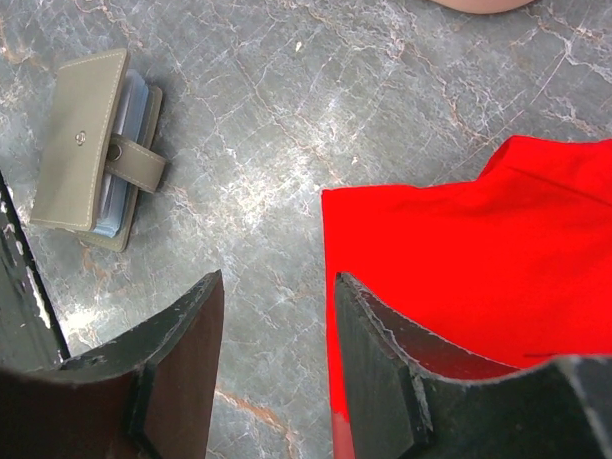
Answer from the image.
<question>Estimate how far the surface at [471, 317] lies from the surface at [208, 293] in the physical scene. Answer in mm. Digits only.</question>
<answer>126</answer>
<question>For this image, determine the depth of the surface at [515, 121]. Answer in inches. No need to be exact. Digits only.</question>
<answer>8</answer>
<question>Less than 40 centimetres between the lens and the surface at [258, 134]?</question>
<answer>yes</answer>
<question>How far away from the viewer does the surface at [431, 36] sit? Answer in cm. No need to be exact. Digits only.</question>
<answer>22</answer>
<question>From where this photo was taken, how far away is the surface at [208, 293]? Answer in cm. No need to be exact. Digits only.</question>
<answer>12</answer>
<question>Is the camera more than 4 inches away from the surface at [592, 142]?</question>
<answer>yes</answer>
